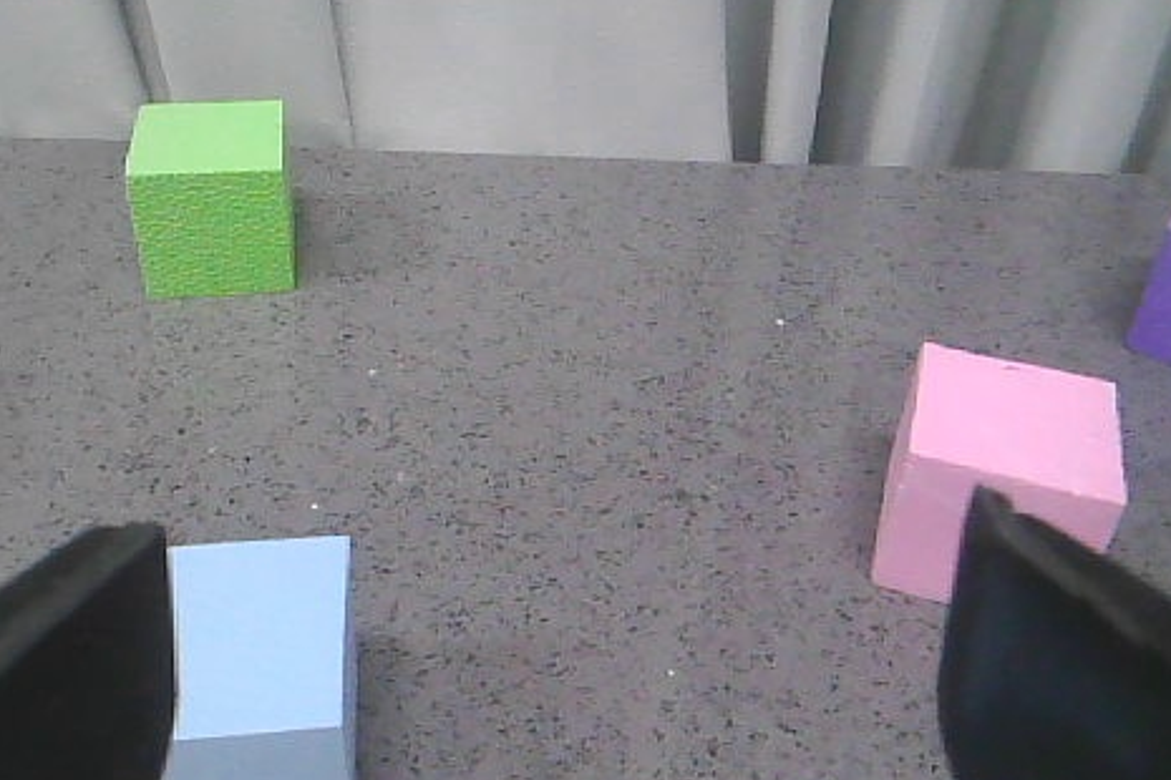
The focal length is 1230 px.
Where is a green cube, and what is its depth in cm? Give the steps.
Position in the image: (207, 164)
Edge pixels: (205, 103), (215, 292)
Size in the image = √((215 - 205)² + (292 - 103)²) = 189 px
Physical size ≈ 8.1 cm
Depth = focal length × physical size / size in the image = 1230 × 8.1 / 189 = 52.7 cm
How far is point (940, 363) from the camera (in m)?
0.41
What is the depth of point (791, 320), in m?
0.53
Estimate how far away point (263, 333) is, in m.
0.51
